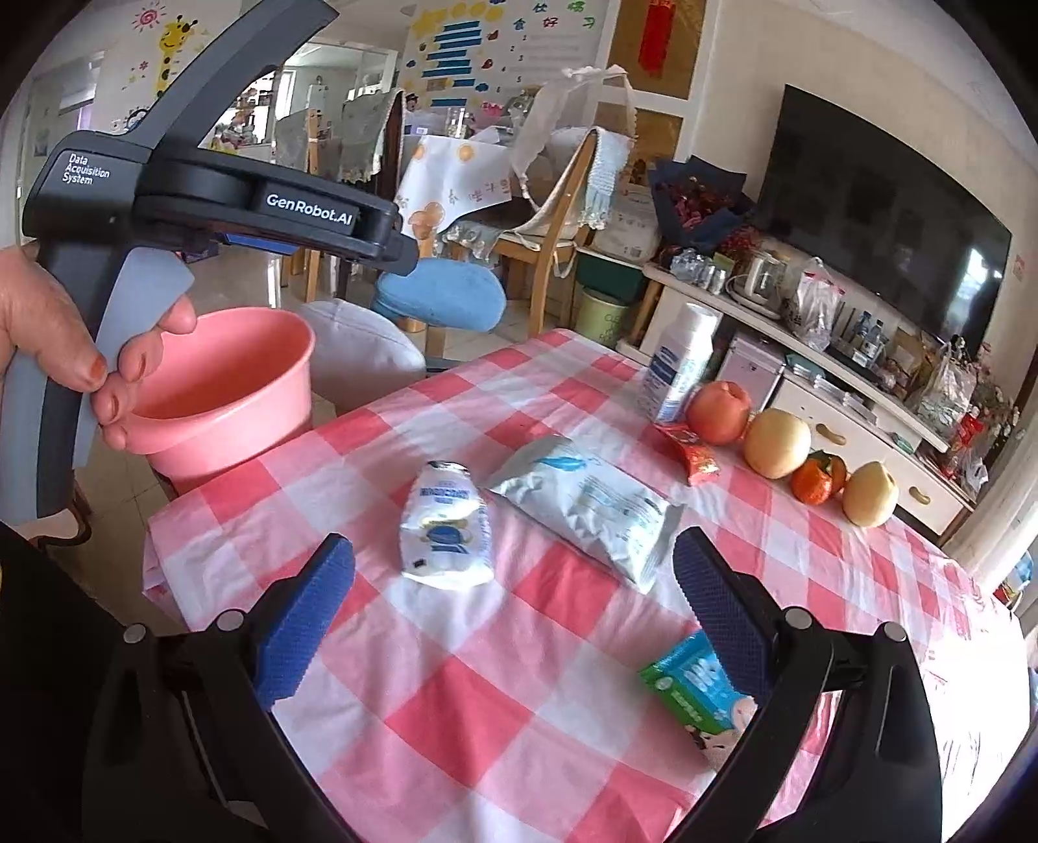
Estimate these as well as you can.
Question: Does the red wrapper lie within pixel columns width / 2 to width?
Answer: Yes

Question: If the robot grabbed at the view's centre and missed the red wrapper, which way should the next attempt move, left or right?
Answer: Right

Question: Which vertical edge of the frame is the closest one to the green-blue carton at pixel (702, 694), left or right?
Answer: Right

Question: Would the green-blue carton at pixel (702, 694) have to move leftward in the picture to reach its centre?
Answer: Yes

